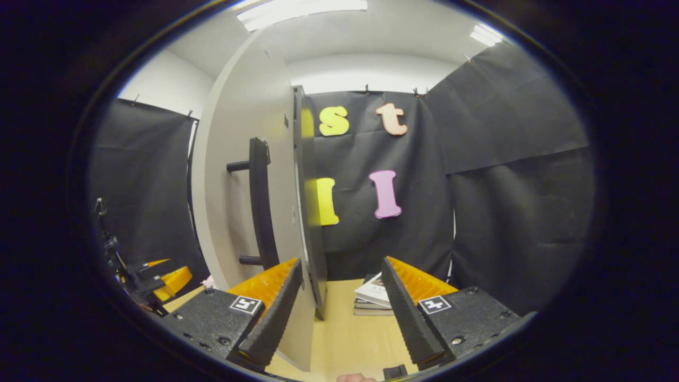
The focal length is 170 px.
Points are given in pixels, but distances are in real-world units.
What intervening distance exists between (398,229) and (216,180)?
91.9 centimetres

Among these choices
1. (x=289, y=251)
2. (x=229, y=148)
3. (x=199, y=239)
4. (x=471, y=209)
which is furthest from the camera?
(x=471, y=209)

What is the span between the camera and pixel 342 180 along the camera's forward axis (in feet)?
3.193

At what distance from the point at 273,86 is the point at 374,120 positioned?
83.7cm

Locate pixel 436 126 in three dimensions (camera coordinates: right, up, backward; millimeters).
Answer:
(596, 487, -866)

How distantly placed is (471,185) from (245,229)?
3.086 ft

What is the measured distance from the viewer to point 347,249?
0.929 metres

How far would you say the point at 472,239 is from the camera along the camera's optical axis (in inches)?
26.59

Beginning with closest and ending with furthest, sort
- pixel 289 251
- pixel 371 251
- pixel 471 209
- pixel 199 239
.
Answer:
pixel 199 239 < pixel 289 251 < pixel 471 209 < pixel 371 251

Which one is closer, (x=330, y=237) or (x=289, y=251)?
(x=289, y=251)

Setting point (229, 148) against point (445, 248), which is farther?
point (445, 248)

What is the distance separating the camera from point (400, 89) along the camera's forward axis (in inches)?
37.99

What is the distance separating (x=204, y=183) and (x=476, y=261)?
106.2cm

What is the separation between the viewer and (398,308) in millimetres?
82

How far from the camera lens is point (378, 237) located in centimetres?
91.1

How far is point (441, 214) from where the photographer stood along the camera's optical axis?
33.49 inches

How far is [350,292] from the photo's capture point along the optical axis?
2.184 ft

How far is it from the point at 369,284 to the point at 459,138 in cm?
90.2

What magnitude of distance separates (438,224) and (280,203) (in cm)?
88.9

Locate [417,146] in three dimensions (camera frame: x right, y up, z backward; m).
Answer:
(0.452, 0.330, -0.903)

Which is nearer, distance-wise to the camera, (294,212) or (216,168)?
(216,168)

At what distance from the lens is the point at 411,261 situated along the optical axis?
34.44 inches

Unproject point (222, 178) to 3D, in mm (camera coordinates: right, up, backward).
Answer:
(-103, 16, -120)
